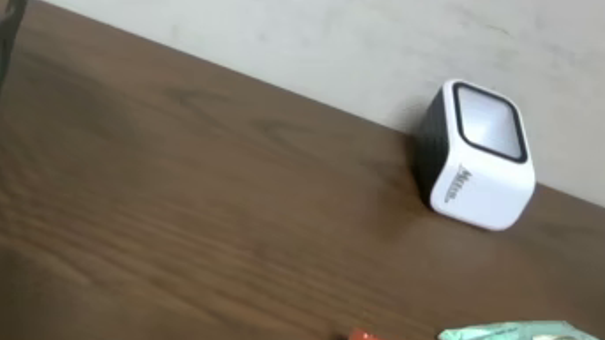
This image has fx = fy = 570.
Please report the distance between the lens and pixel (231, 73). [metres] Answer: Approx. 0.592 m
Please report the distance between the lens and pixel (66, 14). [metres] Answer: Approx. 0.550 m
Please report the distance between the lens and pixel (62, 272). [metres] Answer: Approx. 0.298 m
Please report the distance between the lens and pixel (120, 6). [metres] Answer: Approx. 0.563 m
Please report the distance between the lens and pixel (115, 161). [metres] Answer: Approx. 0.394 m
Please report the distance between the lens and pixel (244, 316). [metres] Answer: Approx. 0.330 m
